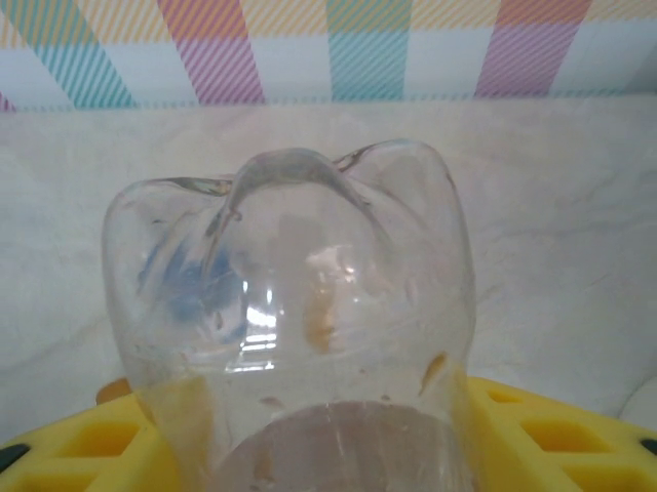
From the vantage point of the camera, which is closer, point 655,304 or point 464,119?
point 655,304

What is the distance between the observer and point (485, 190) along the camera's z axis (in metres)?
0.416

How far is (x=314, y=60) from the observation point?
46.4 cm

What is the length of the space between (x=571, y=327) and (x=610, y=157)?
20.4 cm

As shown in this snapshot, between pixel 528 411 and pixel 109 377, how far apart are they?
0.370 meters

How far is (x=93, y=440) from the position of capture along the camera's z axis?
7.0 cm

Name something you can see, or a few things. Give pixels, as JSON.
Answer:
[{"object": "clear plastic bottle", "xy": [299, 309]}]

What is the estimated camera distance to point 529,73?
46.5cm

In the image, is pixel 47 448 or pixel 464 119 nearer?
pixel 47 448

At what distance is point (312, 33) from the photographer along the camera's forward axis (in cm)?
43.5

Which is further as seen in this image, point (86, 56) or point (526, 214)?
point (86, 56)

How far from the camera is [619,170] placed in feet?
1.358

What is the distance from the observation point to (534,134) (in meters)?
0.445

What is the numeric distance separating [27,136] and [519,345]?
0.611 meters

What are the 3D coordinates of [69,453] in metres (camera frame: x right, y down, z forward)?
(-0.042, 0.034, 0.066)

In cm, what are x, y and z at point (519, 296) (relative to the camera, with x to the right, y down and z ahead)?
(17.5, 4.4, 35.9)

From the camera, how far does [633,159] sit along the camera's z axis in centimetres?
41.9

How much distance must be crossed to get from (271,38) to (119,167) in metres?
0.229
